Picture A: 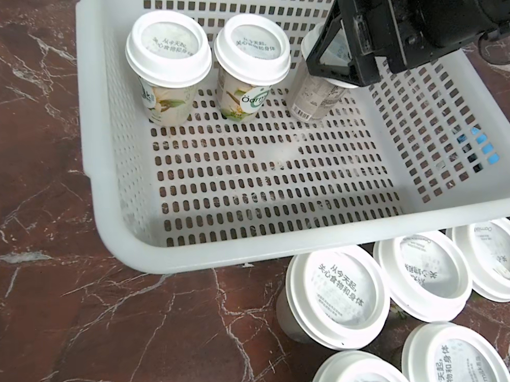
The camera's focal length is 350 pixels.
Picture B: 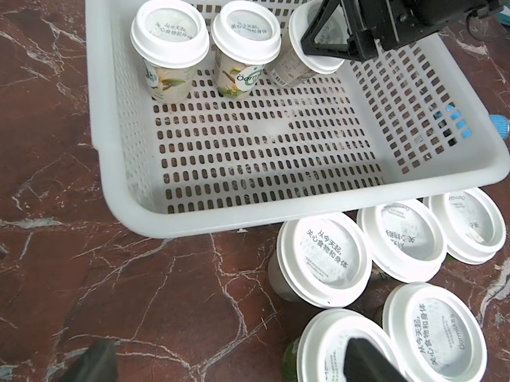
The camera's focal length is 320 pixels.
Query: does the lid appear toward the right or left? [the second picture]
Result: Left.
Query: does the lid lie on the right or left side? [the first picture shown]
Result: Left.
